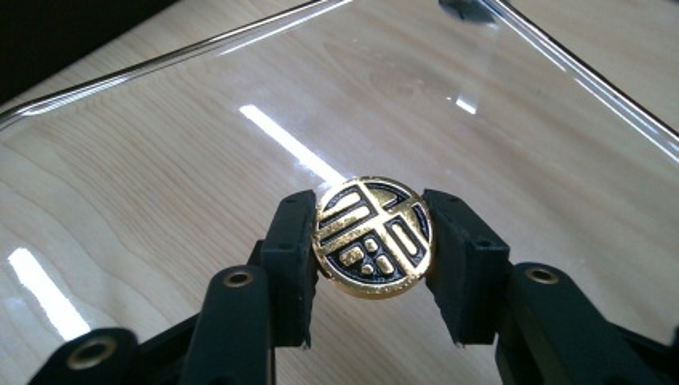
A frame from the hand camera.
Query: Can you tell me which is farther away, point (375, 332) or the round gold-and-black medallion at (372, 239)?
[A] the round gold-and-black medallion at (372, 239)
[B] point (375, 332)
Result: [B]
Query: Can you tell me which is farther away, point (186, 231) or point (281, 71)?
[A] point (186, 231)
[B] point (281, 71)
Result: [B]
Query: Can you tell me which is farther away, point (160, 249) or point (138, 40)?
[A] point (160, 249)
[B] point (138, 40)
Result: [B]
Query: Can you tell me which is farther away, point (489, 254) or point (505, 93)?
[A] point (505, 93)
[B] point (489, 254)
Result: [A]
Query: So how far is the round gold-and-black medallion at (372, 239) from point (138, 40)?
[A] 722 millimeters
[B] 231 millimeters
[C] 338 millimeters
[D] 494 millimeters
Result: [B]
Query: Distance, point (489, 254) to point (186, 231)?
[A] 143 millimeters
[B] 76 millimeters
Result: [A]
